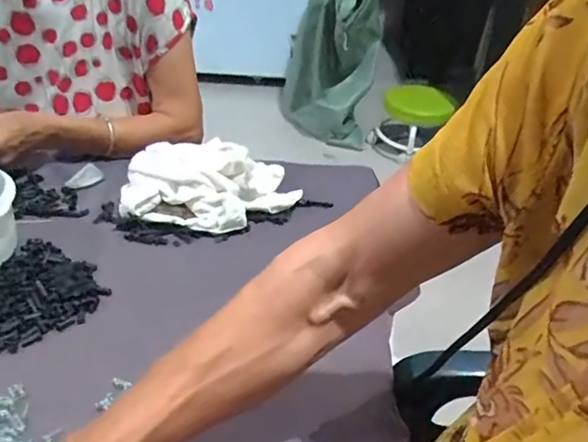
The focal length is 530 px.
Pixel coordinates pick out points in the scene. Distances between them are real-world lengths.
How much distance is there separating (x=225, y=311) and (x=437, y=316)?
9.30 inches

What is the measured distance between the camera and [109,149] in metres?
0.76

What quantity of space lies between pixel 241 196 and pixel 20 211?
271 millimetres

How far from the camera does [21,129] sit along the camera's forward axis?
2.191 ft

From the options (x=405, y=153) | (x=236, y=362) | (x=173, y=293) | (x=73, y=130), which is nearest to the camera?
(x=236, y=362)

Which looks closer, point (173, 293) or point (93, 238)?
point (173, 293)

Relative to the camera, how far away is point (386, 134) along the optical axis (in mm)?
1947

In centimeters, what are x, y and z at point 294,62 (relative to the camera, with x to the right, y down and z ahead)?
(0.0, -69.0, 229.9)

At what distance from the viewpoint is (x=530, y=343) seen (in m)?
0.27

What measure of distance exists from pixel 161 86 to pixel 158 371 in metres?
0.53

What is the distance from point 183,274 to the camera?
0.56 m

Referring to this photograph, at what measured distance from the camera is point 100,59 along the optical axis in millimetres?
735

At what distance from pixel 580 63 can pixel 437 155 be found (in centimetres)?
8.1

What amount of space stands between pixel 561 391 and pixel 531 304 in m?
0.04

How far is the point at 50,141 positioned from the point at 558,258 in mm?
645

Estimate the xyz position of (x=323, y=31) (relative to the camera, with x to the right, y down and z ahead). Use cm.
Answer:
(10.5, -66.4, 185.3)

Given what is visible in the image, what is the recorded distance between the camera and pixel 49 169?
0.72m

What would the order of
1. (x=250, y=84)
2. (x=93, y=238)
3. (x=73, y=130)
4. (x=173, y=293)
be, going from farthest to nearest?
(x=250, y=84), (x=73, y=130), (x=93, y=238), (x=173, y=293)

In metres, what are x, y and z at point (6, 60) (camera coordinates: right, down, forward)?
(-0.398, -0.221, 0.727)

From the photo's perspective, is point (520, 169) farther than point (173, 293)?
No

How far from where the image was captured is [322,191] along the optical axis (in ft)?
2.28

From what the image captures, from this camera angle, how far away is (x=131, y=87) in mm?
766
